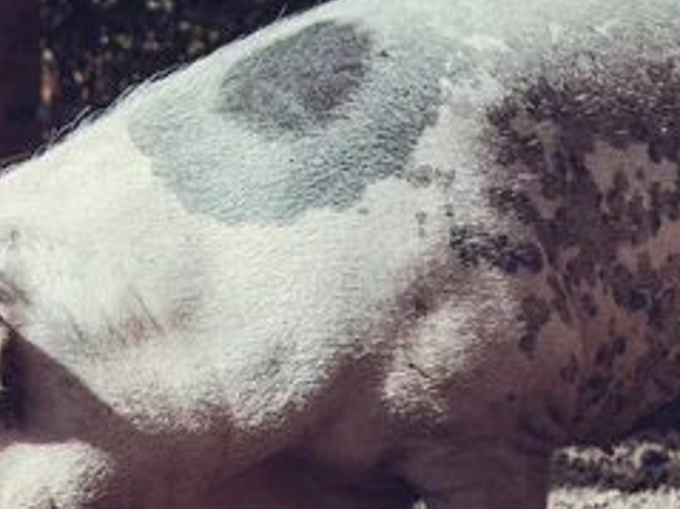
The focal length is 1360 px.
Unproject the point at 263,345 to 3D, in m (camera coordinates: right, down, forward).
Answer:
(-0.14, 0.17, 2.54)

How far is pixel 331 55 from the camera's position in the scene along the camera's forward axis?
280cm

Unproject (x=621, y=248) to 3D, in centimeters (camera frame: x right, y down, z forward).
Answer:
(57, -1, 279)

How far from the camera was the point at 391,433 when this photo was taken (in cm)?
263

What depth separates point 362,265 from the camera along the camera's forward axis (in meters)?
2.56

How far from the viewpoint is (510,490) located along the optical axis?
8.95ft

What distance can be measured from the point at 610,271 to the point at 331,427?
0.66 m

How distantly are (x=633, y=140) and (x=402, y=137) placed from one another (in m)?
0.50

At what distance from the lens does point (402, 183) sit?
2.63 meters

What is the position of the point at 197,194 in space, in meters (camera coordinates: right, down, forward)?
(-0.27, -0.11, 2.64)

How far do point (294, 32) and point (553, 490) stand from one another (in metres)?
2.46

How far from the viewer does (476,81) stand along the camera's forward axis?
2.75m

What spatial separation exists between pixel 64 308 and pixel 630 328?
1152mm

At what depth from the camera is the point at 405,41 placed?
9.22 ft

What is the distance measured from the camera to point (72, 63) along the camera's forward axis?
11391 mm

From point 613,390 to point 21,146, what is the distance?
24.8 feet

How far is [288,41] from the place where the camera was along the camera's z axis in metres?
2.87

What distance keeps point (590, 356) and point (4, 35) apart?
780 cm
